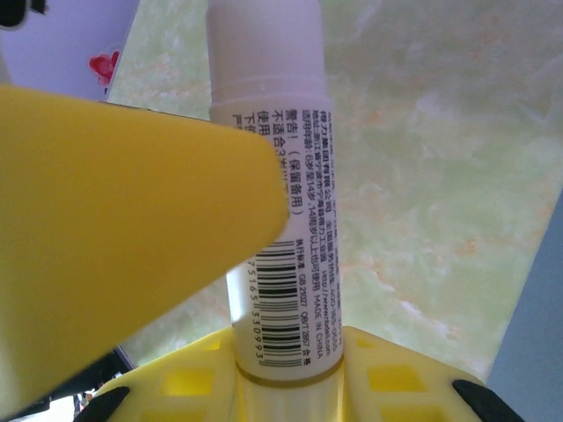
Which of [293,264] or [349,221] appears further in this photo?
[349,221]

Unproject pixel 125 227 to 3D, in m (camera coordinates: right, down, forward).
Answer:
(-0.016, 0.002, 0.035)

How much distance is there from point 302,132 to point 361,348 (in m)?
0.050

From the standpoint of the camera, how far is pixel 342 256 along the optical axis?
0.278m

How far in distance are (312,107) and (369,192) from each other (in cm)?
21.6

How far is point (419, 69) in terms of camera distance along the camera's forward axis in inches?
10.14

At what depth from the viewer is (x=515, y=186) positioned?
215 mm

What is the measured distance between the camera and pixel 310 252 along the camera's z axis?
6.7cm

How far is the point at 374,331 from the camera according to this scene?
0.844 feet

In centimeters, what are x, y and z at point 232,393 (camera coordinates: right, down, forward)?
(-1.0, 3.5, 6.5)

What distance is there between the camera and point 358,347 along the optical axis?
7.8 cm

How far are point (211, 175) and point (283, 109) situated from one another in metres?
0.025

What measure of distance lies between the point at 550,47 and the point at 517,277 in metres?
0.145

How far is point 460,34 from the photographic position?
0.795 ft

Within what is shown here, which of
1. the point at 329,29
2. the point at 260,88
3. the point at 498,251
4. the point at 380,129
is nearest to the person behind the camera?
the point at 260,88

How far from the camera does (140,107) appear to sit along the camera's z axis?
479 mm

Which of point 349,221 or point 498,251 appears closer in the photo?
point 498,251
